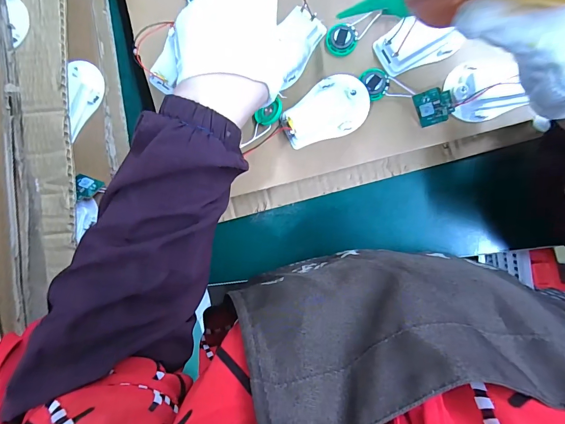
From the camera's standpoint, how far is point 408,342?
0.545 feet

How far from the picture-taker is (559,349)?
164 mm

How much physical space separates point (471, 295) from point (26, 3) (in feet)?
1.419

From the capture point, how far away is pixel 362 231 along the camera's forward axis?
0.339 metres

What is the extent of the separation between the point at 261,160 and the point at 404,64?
0.155 m

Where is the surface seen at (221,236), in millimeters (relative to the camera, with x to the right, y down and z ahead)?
(-63, 25, 341)

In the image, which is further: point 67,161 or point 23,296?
point 67,161

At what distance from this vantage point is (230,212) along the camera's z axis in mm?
341

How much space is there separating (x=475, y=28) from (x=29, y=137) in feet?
1.158

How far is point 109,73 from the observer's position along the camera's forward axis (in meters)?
0.342

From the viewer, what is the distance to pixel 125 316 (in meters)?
0.215

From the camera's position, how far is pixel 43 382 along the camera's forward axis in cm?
19.2

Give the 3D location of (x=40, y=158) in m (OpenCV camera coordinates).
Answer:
(-0.218, -0.048, 0.298)

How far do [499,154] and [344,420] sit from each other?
0.938 feet

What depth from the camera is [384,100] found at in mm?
304

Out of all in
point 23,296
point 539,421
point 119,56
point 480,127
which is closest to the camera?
point 539,421

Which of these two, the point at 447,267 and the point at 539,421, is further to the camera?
the point at 447,267

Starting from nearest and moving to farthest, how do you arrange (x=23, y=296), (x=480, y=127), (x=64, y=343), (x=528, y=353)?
1. (x=528, y=353)
2. (x=64, y=343)
3. (x=23, y=296)
4. (x=480, y=127)

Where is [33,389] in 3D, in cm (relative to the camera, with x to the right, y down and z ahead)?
(-14.3, 10.2, 19.1)

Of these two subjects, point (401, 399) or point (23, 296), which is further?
point (23, 296)

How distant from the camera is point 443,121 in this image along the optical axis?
0.940 feet

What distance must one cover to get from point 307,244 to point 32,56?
0.310 metres

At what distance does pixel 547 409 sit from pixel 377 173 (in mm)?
222
